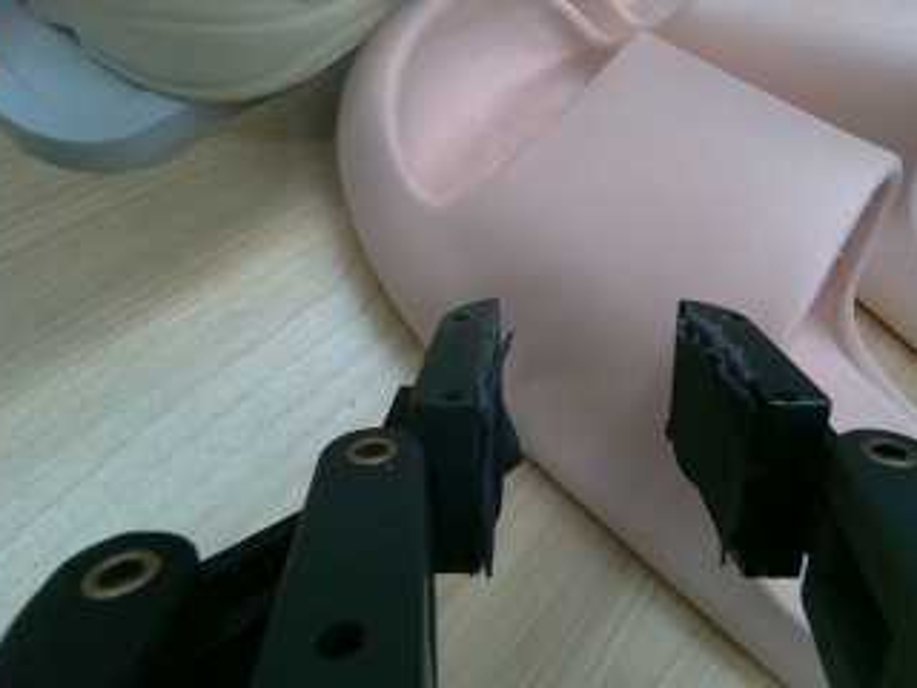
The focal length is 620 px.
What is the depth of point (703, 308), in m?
0.118
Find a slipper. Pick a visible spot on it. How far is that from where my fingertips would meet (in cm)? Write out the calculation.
Where the fingertips would meet: pixel (583, 355), depth ~ 11.2 cm
Slipper: pixel (583, 182), depth ~ 13.5 cm
Forward = object depth - fingertip depth = 13.5 - 11.2 = 2.3 cm
Right of the fingertips ~ 0.2 cm
Down from the fingertips ~ -3.7 cm
Total distance = sqrt(forward**2 + right**2 + down**2) = sqrt(2.3**2 + 0.2**2 + (-3.7)**2) = 4.4 cm
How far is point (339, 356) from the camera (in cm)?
16.3
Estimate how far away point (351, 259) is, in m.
0.174
